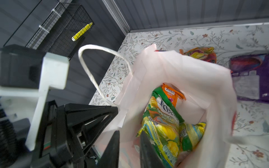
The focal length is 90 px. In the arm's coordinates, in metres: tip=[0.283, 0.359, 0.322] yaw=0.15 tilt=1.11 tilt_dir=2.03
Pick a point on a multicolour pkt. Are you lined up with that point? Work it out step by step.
Multicolour pkt: at (201, 54)
Going straight down, the gripper lands at: (165, 140)
Error right in the picture: about 0.160 m
Error up in the picture: about 0.257 m
Picture right, in the arm's axes = (cos(yaw), sin(yaw)) = (cos(0.15), sin(0.15)) = (0.989, 0.149)
Picture up, in the arm's axes = (-sin(yaw), cos(yaw)) = (-0.149, 0.989)
Move = error right * picture right + error up * picture up = 0.160 * (0.989, 0.149) + 0.257 * (-0.149, 0.989) = (0.120, 0.278) m
New position = tip + move = (0.283, 0.359) + (0.120, 0.278) = (0.403, 0.637) m
Length of the move = sqrt(0.120^2 + 0.278^2) = 0.303 m
Lined up (within 0.02 m)? 0.303 >= 0.02, so no
